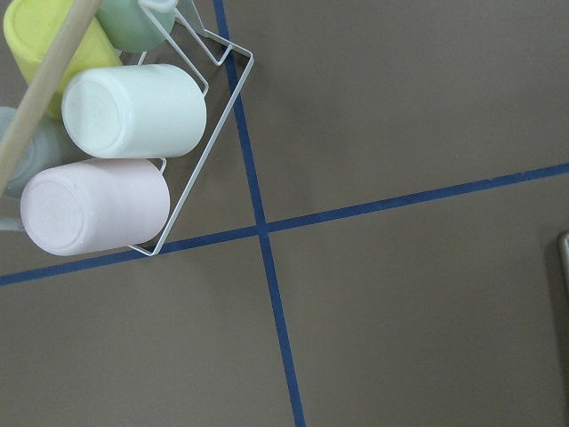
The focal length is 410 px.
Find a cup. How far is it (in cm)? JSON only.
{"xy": [93, 205], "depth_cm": 26.4}
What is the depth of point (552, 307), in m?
0.410
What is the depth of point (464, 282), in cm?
41.3
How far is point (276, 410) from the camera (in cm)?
41.5
